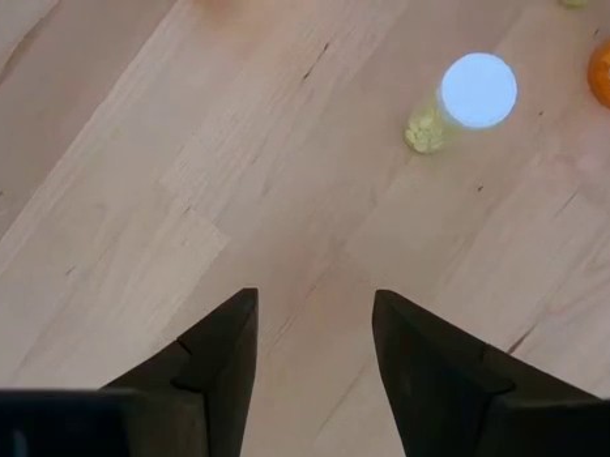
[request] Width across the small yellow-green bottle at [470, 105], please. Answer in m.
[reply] 0.021 metres
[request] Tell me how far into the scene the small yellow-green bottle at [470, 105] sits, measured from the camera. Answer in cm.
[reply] 14.8 centimetres
